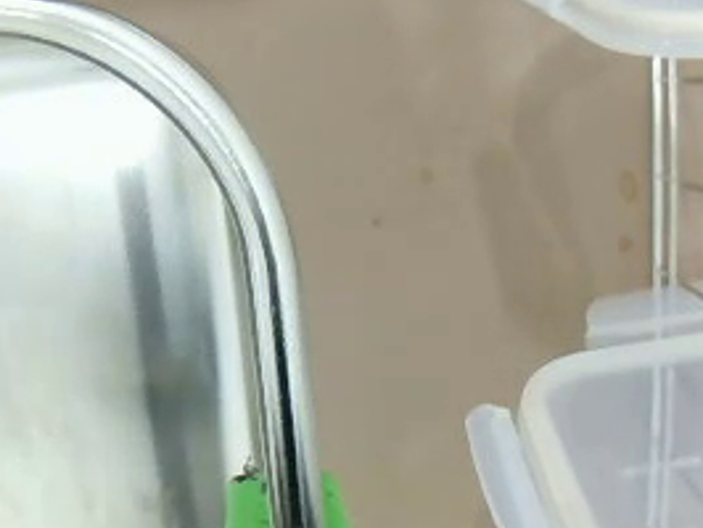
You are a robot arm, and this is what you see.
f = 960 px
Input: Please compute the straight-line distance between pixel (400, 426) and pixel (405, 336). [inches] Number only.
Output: 1.5
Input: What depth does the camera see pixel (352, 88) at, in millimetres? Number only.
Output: 365
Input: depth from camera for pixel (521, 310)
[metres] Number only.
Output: 0.377
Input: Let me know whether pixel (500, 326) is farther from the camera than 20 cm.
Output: Yep.
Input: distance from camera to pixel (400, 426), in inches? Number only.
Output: 15.4
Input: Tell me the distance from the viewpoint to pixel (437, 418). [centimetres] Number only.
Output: 38.9
